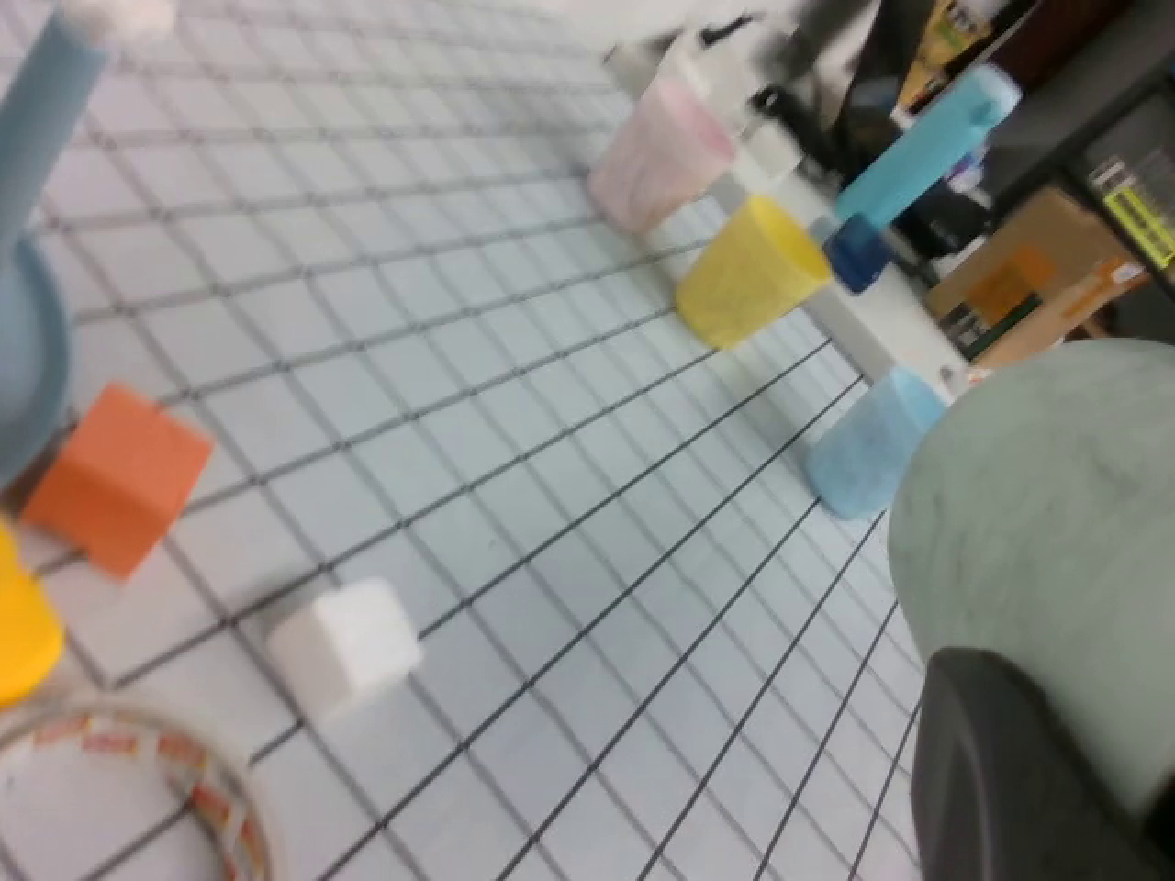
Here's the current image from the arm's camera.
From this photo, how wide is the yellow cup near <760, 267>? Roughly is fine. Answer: Just about 0.08 metres.
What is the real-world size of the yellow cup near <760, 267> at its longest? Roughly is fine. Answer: 0.11 metres, roughly.
